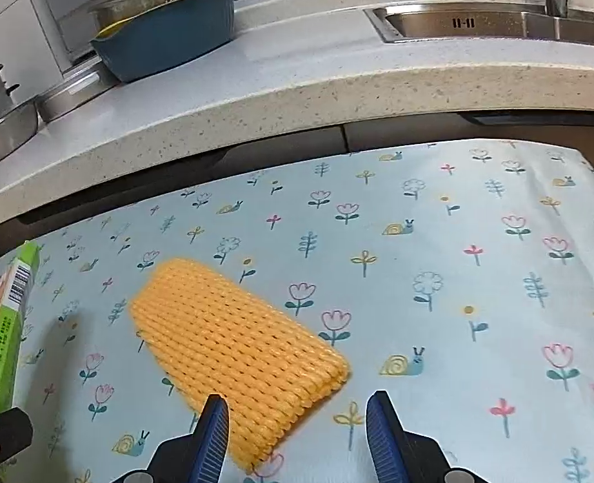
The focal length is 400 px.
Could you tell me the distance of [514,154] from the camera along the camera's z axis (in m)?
0.284

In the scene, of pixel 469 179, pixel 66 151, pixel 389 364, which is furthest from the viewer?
pixel 66 151

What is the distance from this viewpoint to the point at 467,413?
138 mm

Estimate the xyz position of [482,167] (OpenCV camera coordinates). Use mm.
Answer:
(137, -59, 275)

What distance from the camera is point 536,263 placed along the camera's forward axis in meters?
0.190

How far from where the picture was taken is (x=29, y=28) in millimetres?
764

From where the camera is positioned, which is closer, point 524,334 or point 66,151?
point 524,334

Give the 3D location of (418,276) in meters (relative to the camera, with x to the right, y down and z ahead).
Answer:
(0.064, 0.017, 0.205)

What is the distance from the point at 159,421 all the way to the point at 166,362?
0.030 m

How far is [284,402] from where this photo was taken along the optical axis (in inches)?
5.78

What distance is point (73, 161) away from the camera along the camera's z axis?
36.2cm

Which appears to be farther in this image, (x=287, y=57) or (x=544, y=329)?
(x=287, y=57)

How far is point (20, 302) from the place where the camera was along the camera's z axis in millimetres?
170

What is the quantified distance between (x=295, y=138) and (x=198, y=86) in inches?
5.94

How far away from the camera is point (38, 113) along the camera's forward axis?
65.9cm

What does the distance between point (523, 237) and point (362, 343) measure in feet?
0.383

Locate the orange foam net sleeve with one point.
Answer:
[239, 350]

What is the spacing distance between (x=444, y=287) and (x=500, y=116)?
19.8cm
